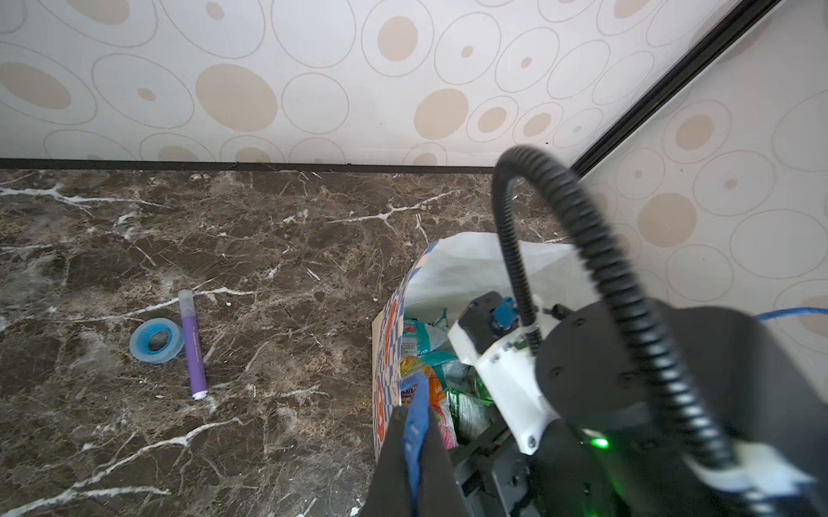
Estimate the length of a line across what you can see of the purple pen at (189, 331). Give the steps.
Real size ≈ 13.4 cm
Edge pixels: (183, 290), (201, 398)
Size in the image = √((201 - 183)² + (398 - 290)²) = 109 px
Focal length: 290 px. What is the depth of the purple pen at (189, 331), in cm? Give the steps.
Distance = focal length × real size / size in the image = 290 × 13.4 / 109 = 35.7 cm
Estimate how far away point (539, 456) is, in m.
0.177
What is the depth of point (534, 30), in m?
0.439
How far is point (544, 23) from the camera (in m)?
0.433
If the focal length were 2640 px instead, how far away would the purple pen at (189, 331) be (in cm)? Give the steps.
Distance = focal length × real size / size in the image = 2640 × 13.4 / 109 = 324.6 cm
